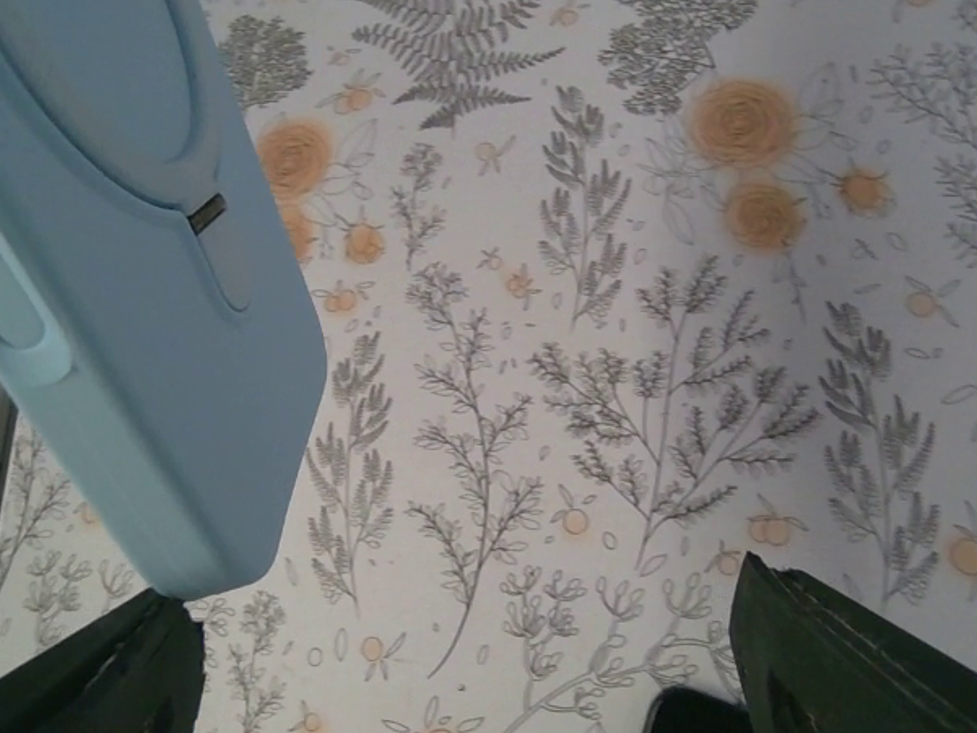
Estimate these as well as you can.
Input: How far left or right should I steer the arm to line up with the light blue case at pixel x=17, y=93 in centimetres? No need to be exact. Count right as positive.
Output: -5
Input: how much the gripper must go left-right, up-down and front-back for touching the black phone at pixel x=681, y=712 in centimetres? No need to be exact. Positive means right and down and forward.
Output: (+7, +13, +9)
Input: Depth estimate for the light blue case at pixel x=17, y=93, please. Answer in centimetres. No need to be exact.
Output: 7
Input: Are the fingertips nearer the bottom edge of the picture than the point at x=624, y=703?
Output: no
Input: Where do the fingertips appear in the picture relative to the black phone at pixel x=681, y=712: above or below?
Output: above
